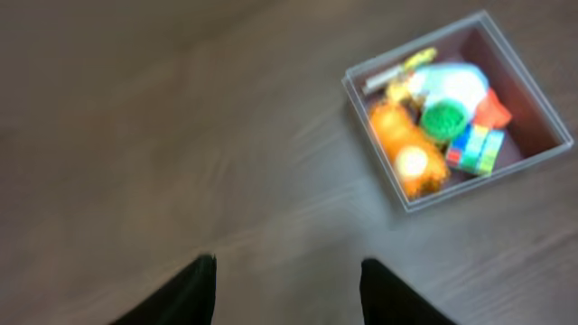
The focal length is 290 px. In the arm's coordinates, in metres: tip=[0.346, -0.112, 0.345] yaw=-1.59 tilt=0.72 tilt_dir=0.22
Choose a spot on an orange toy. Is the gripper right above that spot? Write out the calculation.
Orange toy: at (416, 159)
Going straight down, the gripper lands at: (338, 242)
Offset right in the picture ≈ 0.105 m
Offset up in the picture ≈ 0.106 m
Picture right, in the arm's axes = (cos(yaw), sin(yaw)) = (cos(-1.59), sin(-1.59)) = (-0.019, -1.000)
Picture up, in the arm's axes = (-sin(yaw), cos(yaw)) = (1.000, -0.019)
Move = offset right * picture right + offset up * picture up = 0.105 * (-0.019, -1.000) + 0.106 * (1.000, -0.019) = (0.104, -0.107) m
Goal = tip + move = (0.346, -0.112) + (0.104, -0.107) = (0.450, -0.219) m
Distance to move = sqrt(0.104^2 + (-0.107)^2) = 0.149 m
Lined up (within 0.02 m)? 0.149 >= 0.02, so no
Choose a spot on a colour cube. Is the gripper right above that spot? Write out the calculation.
Colour cube: at (474, 148)
Going straight down, the gripper lands at: (338, 242)
Offset right in the picture ≈ 0.179 m
Offset up in the picture ≈ 0.120 m
Picture right, in the arm's axes = (cos(yaw), sin(yaw)) = (cos(-1.59), sin(-1.59)) = (-0.019, -1.000)
Picture up, in the arm's axes = (-sin(yaw), cos(yaw)) = (1.000, -0.019)
Move = offset right * picture right + offset up * picture up = 0.179 * (-0.019, -1.000) + 0.120 * (1.000, -0.019) = (0.117, -0.181) m
Goal = tip + move = (0.346, -0.112) + (0.117, -0.181) = (0.463, -0.293) m
Distance to move = sqrt(0.117^2 + (-0.181)^2) = 0.216 m
Lined up (within 0.02 m)? 0.216 >= 0.02, so no
